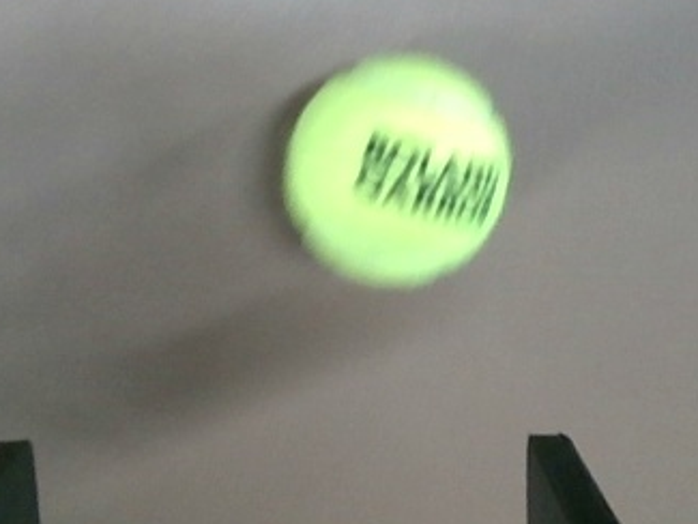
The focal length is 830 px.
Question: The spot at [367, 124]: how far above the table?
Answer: 4.6 cm

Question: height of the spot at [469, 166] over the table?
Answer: 4.6 cm

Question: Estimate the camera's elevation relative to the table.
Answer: 28.1 cm

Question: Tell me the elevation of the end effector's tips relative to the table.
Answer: 12.9 cm

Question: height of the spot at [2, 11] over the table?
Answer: 0.0 cm

